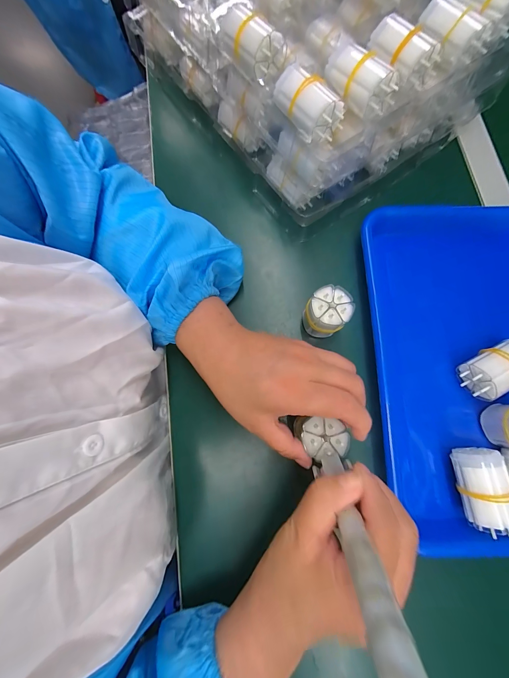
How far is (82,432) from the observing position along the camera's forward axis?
17.3cm

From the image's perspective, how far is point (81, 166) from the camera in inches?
8.77

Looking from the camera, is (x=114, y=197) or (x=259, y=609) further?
(x=114, y=197)

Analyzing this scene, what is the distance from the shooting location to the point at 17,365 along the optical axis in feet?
0.464

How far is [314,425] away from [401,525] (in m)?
0.084

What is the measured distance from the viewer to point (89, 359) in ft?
0.570

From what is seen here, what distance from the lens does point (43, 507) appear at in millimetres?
147

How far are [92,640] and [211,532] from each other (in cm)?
14.7

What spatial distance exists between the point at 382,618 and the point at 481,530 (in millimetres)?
199

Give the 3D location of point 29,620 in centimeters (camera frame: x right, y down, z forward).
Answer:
(-9.8, 12.1, 12.8)

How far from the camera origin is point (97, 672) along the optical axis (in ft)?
0.534

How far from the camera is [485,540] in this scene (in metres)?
0.237

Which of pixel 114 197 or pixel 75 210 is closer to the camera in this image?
pixel 75 210

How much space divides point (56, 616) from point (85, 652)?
1.39 inches

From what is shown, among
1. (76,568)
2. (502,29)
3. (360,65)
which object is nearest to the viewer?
(76,568)

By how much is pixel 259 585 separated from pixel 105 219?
0.993 feet

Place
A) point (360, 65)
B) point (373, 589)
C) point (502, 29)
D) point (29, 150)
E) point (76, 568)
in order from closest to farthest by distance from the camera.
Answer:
point (373, 589), point (76, 568), point (29, 150), point (360, 65), point (502, 29)

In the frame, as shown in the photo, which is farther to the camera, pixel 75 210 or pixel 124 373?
pixel 75 210

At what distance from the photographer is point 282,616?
0.572ft

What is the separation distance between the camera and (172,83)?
0.355m

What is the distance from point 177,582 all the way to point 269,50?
496 mm

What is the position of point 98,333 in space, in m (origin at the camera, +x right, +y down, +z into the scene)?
(-0.099, -0.004, 0.176)

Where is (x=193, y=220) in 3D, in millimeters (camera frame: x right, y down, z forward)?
(-62, -122, 275)
